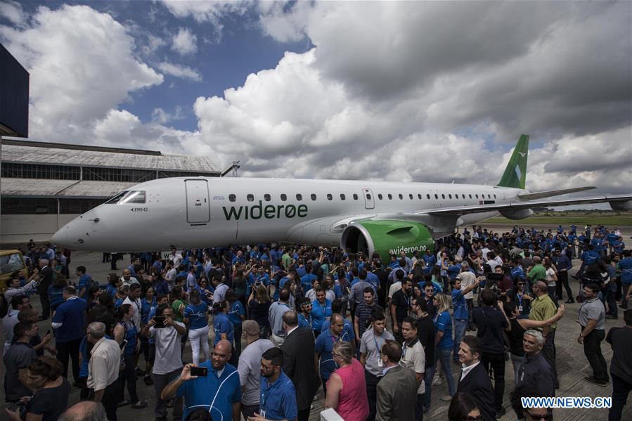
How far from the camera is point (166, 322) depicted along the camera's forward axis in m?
4.24

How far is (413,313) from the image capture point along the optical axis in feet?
18.9

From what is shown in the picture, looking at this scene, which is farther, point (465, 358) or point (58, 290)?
point (58, 290)

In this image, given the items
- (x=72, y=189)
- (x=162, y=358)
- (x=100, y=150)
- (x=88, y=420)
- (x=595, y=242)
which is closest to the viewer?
(x=88, y=420)

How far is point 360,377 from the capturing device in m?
3.23

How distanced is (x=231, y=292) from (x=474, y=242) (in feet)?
43.6

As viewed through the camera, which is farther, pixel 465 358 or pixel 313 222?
pixel 313 222

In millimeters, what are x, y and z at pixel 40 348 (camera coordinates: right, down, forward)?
(-4010, 2005, 4531)

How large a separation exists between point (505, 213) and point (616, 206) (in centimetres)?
520

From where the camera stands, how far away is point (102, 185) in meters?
31.5

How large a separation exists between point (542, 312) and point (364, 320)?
9.55 ft

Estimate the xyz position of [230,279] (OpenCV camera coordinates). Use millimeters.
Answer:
(-2862, 2299, 10391)

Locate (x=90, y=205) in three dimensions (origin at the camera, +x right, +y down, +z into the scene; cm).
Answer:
(-2134, -47, 2945)

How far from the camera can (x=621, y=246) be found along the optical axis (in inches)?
550

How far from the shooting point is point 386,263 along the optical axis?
40.9 feet

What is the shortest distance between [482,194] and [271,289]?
18.6 meters

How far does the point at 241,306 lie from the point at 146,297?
2132 millimetres

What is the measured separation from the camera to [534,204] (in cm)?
1470

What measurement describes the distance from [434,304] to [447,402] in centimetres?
147

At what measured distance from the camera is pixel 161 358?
441cm

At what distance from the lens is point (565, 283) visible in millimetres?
9938

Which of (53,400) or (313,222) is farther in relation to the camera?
(313,222)

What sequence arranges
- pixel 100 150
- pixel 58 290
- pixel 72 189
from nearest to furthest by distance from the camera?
pixel 58 290
pixel 72 189
pixel 100 150
